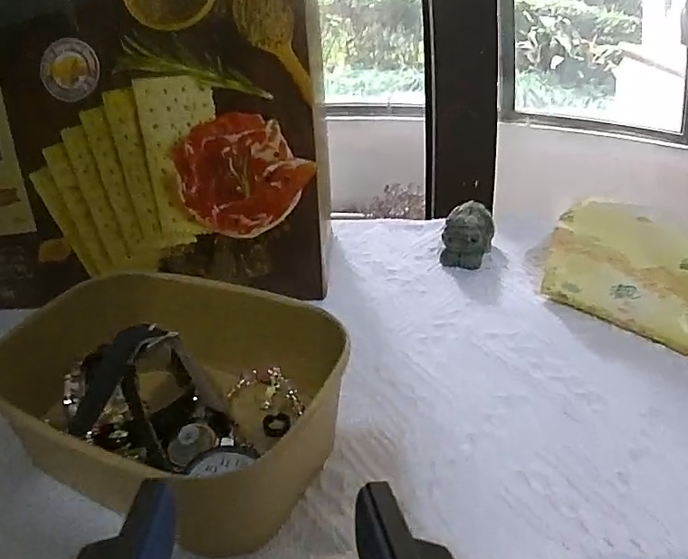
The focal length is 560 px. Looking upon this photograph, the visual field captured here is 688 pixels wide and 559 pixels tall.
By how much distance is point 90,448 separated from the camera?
17.5 centimetres

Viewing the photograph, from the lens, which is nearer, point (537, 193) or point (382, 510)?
point (382, 510)

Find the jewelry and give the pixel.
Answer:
(161, 402)

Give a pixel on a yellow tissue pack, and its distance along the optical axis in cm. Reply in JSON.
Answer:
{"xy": [632, 277], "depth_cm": 31.3}

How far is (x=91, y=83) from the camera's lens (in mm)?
295

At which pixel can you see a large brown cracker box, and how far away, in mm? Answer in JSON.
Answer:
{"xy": [108, 123], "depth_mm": 308}

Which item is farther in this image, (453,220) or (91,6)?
(453,220)

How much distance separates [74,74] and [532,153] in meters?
1.87

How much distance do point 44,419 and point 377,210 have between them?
1801mm

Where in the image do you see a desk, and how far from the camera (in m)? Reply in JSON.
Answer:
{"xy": [568, 467], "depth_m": 0.231}

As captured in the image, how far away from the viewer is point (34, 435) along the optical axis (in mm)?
201

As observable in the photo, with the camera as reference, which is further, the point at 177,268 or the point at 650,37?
the point at 650,37

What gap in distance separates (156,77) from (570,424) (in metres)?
0.29

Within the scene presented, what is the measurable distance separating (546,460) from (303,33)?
25.3cm

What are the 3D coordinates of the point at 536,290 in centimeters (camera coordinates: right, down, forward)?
(13.5, 0.5, 37.4)

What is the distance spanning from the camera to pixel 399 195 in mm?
1953

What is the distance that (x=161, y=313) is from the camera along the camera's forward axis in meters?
0.30

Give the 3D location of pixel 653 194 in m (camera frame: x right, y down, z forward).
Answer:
(1.197, -0.355, 1.890)

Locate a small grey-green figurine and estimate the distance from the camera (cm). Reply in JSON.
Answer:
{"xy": [470, 236], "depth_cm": 39.1}

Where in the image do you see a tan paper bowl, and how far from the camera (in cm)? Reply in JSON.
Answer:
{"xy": [235, 513], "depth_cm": 18.1}

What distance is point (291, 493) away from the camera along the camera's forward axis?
0.681ft

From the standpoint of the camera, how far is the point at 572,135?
1.87 m

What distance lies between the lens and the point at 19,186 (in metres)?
0.32
